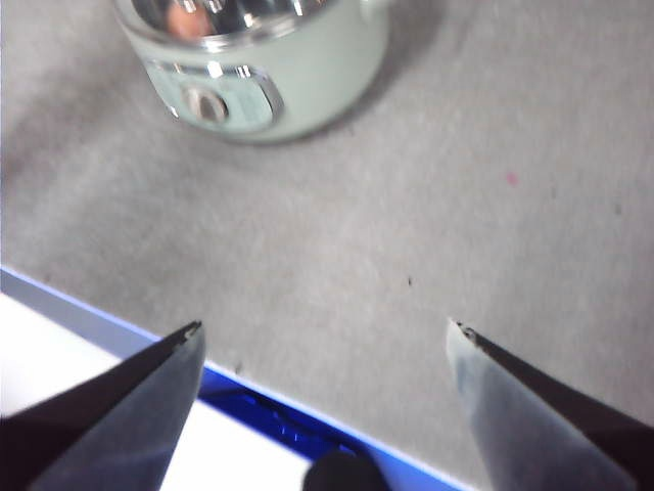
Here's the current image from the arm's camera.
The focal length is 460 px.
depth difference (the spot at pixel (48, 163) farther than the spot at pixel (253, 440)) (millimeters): 139
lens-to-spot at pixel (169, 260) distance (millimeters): 432
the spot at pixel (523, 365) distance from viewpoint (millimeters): 105
